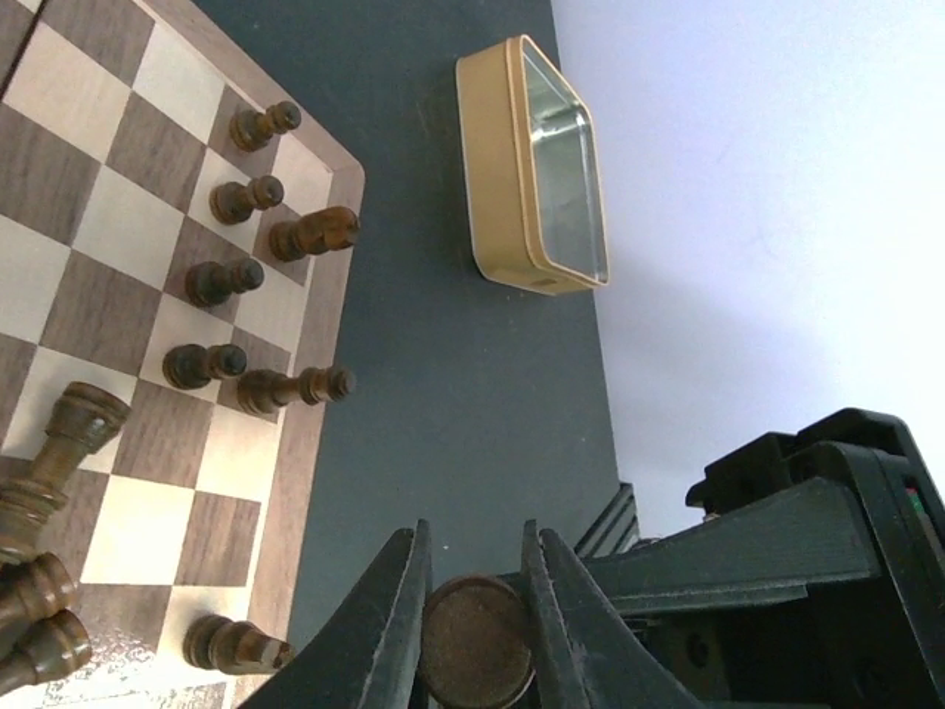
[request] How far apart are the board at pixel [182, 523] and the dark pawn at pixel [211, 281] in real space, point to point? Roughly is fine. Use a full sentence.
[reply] In the real scene, the board at pixel [182, 523] and the dark pawn at pixel [211, 281] are separated by 8 cm, point to point.
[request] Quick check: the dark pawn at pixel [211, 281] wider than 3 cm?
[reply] no
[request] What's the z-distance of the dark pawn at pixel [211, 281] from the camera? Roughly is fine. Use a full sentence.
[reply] The camera sees the dark pawn at pixel [211, 281] at a depth of 20 cm.
